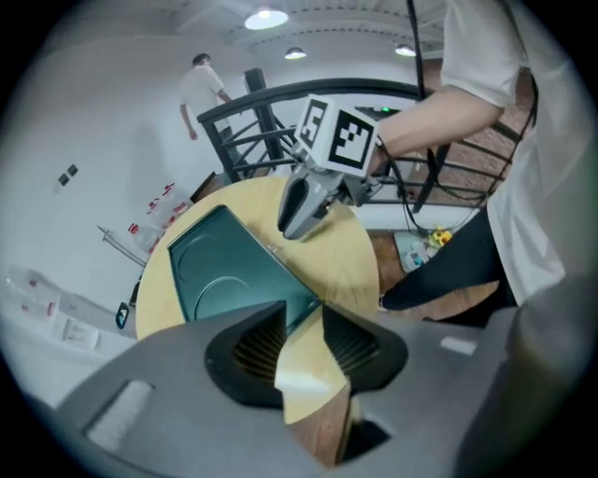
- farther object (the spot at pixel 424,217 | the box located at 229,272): the spot at pixel 424,217
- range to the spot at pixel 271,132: 65.5 cm
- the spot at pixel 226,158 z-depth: 77.1 cm
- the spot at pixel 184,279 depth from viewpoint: 17.1 cm
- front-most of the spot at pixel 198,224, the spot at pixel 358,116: the spot at pixel 358,116
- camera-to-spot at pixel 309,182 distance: 19.6 cm
